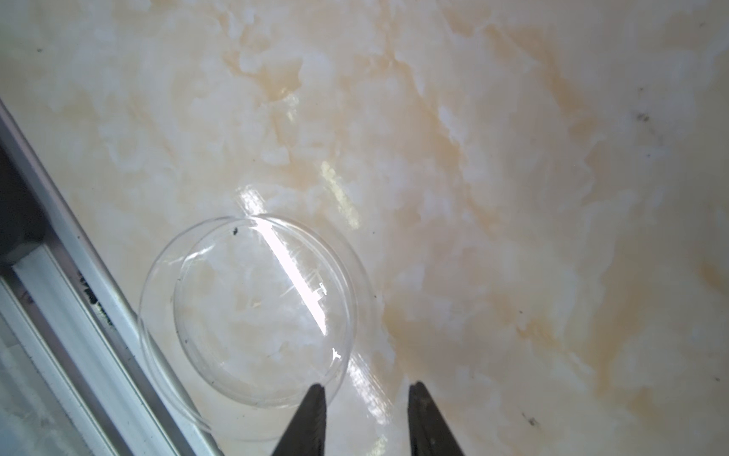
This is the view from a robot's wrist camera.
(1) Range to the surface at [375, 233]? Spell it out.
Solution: One hundred twenty-six millimetres
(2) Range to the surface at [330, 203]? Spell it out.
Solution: One hundred twenty-six millimetres
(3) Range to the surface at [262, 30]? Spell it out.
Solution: One hundred twenty-three millimetres
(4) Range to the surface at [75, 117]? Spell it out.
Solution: One hundred thirty-two millimetres
